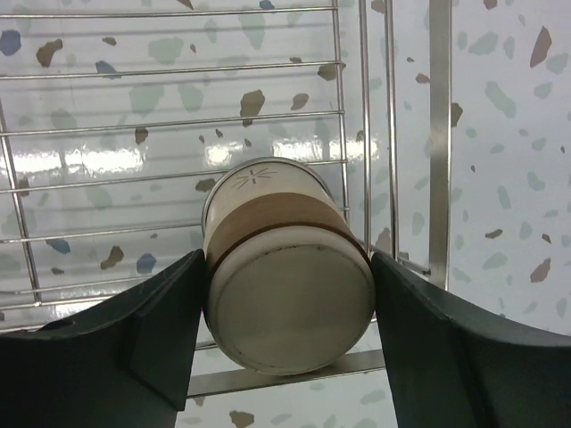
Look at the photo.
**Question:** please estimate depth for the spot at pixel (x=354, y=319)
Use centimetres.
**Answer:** 12.9

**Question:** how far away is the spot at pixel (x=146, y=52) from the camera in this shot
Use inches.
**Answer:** 8.6

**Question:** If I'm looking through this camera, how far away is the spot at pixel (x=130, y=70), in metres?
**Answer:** 0.220

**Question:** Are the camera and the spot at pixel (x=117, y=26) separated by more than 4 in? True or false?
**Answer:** True

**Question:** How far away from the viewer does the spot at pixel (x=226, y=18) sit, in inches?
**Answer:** 8.7

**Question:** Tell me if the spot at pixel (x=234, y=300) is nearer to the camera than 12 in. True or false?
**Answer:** True

